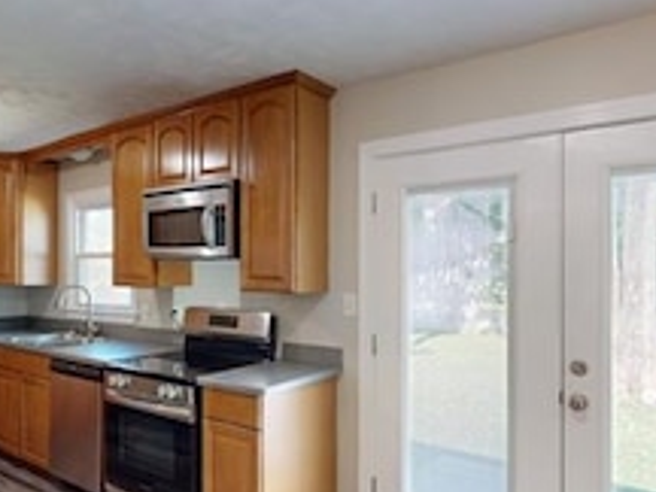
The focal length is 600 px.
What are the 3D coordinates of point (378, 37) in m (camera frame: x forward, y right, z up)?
(2.47, 0.20, 0.83)

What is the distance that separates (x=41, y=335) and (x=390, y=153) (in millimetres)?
3332

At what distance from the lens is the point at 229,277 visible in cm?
367

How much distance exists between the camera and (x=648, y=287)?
2.21 meters

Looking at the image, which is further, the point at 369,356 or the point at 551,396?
the point at 369,356

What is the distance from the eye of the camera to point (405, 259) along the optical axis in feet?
9.33

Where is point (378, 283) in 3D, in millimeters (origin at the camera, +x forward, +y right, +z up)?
(2918, 238, -198)

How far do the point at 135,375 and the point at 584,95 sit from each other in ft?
8.18

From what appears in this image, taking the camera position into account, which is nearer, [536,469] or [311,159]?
[536,469]

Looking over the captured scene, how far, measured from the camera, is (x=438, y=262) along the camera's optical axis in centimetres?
277

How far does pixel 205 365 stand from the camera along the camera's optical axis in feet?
10.6

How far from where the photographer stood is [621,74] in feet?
7.54

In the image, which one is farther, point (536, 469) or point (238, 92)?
point (238, 92)

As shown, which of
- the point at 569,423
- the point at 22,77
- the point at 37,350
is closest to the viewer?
the point at 569,423

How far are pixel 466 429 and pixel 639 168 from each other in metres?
1.30

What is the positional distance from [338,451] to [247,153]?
5.30 feet

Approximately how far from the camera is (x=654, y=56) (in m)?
2.23

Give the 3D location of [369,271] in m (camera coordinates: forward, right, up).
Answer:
(2.95, 0.20, -0.14)

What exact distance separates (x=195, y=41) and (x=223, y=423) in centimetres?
169

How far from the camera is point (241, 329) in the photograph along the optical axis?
339cm

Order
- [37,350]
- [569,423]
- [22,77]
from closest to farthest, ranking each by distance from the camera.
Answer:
[569,423], [22,77], [37,350]

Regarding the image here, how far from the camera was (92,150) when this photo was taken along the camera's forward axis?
4.40 m

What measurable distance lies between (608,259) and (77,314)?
397 centimetres
